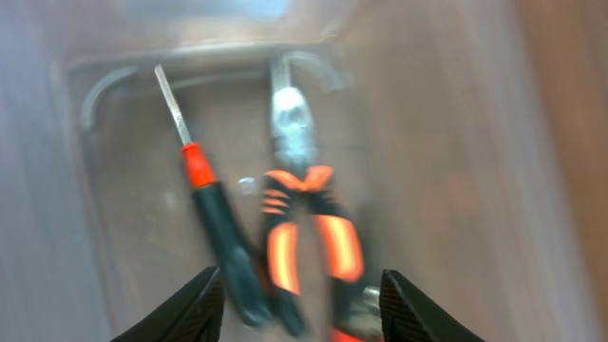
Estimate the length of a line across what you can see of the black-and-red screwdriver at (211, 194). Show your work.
Real size ≈ 1.5 cm
Edge pixels: (194, 201), (222, 191)
Size in the image = sqrt((222 - 194)^2 + (201 - 191)^2) = 30 px
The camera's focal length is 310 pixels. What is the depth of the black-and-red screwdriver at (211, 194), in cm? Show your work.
Distance = focal length * real size / size in the image = 310 * 1.5 / 30 = 15.5 cm
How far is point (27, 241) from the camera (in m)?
0.14
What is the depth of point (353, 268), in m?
0.18
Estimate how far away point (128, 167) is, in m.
0.16
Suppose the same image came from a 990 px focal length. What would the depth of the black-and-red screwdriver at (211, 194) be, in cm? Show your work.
Distance = focal length * real size / size in the image = 990 * 1.5 / 30 = 49.5 cm
